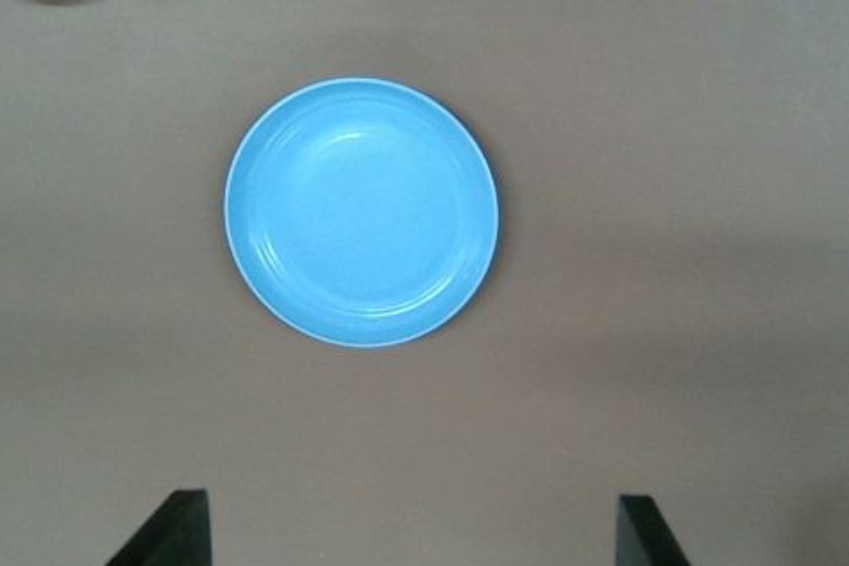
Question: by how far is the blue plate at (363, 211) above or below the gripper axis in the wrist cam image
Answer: Up by 5.4 cm

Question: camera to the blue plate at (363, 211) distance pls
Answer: 51.9 cm

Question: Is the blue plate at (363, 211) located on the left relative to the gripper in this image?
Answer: Yes

